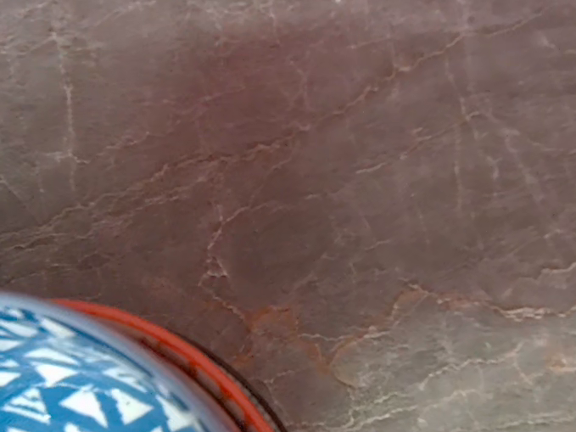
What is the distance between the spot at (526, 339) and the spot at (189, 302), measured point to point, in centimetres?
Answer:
11 centimetres
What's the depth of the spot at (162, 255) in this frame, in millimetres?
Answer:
186 millimetres
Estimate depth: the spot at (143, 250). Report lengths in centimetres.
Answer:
19 centimetres
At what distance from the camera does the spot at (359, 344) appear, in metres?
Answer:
0.18 metres
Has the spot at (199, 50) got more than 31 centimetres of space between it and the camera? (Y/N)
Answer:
N
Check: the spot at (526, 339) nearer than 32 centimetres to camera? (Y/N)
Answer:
Y
